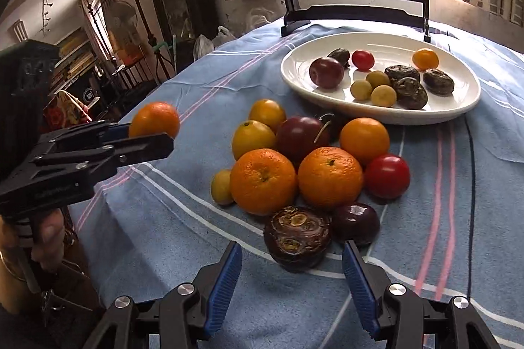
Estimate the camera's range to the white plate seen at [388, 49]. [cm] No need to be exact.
about 29 centimetres
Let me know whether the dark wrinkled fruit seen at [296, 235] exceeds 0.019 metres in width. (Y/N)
Y
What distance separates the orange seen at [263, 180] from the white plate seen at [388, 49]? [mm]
about 319 millimetres
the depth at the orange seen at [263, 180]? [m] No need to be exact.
about 0.14 metres
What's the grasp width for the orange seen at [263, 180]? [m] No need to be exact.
about 0.04 metres
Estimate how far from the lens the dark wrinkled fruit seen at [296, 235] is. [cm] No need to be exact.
about 12 centimetres
